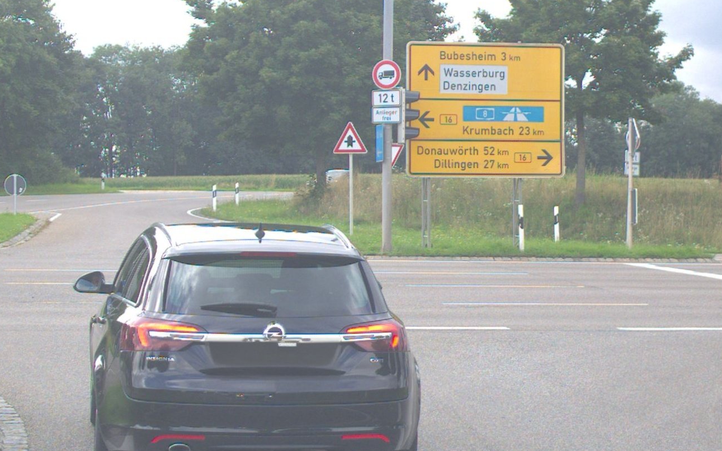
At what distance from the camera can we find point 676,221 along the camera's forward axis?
5531 centimetres

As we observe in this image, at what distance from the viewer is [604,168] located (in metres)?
66.6

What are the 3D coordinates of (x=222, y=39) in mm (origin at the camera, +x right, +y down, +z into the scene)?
(-5150, -6892, 71704)

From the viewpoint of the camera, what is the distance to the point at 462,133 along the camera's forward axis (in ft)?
132

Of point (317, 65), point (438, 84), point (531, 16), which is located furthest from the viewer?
point (317, 65)

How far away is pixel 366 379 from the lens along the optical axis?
392 inches

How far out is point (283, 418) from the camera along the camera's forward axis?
9710 millimetres

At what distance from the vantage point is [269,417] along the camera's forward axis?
31.9 ft

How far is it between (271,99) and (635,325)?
45.9 m

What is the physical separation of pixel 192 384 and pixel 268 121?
194ft

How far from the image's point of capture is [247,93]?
6953 cm

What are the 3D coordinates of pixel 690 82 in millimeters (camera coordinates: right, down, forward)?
(10103, -4347, 58734)

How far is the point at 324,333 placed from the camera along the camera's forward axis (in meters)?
9.86

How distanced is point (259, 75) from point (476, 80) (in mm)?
29028

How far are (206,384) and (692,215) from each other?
46.7 m

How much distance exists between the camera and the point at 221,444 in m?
9.57

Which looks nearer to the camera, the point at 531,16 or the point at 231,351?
the point at 231,351

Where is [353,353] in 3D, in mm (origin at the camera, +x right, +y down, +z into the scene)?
(-39, 662, 9952)

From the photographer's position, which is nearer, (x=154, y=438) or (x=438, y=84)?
(x=154, y=438)

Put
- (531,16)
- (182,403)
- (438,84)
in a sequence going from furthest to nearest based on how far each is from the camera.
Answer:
1. (531,16)
2. (438,84)
3. (182,403)

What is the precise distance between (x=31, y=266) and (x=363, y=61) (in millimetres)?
37031

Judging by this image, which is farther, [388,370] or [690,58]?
[690,58]

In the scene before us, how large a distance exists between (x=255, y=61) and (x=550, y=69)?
2933 cm
